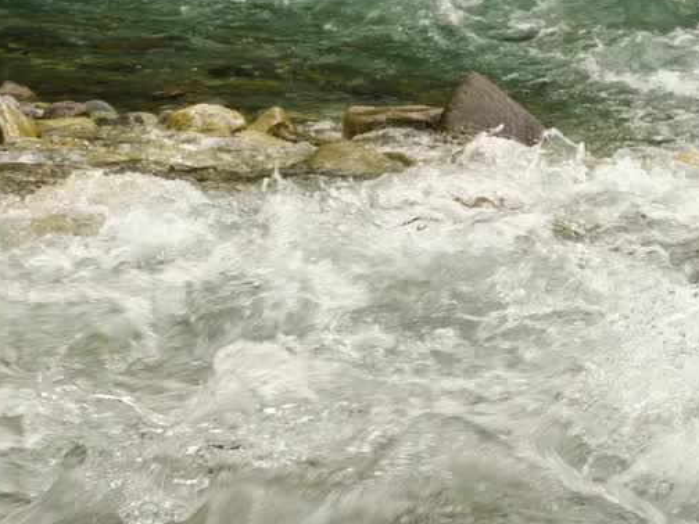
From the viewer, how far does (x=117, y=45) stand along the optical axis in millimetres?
9597

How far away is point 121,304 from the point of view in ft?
16.3

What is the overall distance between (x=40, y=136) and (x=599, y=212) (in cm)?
288

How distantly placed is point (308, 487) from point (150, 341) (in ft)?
4.23

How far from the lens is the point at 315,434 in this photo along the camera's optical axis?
3887 mm

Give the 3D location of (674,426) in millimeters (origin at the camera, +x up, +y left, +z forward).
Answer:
(-451, -883, 3906)

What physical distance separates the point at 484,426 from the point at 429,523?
61cm

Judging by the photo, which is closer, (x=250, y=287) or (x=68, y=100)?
(x=250, y=287)

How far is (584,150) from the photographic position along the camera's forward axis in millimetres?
6691

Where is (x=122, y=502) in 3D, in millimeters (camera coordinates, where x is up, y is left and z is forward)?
(-583, 542, 3667)

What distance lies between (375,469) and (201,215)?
2252mm

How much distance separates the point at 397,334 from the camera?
4.70m

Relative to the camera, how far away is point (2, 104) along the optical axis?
7485 mm

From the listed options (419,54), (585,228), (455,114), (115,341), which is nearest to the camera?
(115,341)

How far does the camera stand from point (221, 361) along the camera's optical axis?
450 cm

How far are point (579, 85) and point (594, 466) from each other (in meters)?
4.77

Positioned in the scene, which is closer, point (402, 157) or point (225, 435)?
point (225, 435)

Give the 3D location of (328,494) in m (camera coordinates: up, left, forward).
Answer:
(-0.56, 0.05, 3.56)

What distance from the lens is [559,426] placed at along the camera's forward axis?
3.98m

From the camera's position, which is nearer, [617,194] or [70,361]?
[70,361]

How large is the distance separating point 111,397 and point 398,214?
1.77 metres

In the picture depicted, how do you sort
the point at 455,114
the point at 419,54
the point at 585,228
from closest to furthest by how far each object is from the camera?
the point at 585,228, the point at 455,114, the point at 419,54

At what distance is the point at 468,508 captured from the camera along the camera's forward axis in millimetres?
3412
